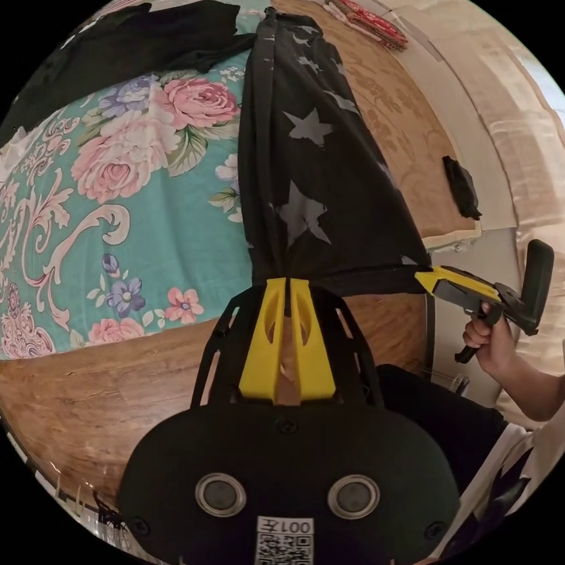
Prompt: What's the length of the vector from pixel (444, 327) to pixel (180, 335) in millimeters? Return JSON.
Response: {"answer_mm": 1609}

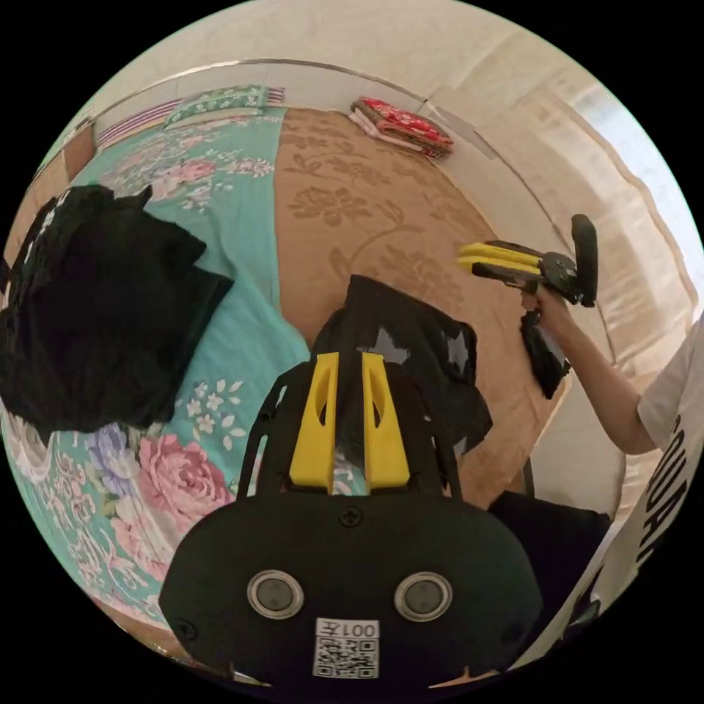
Prompt: What's the length of the vector from pixel (526, 426) to pixel (235, 298) in millimeters? Return JSON.
Response: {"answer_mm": 600}

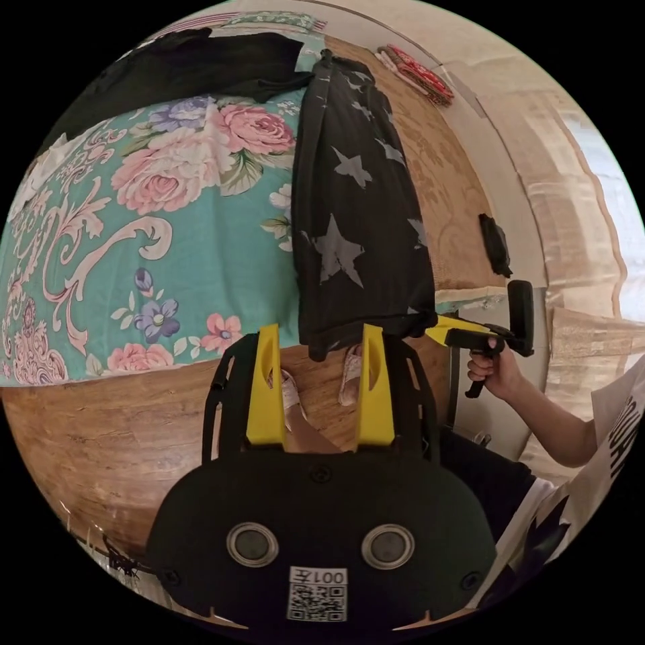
Prompt: What's the length of the vector from pixel (395, 255) to pixel (219, 307) in millimeters? Return JSON.
Response: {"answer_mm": 217}

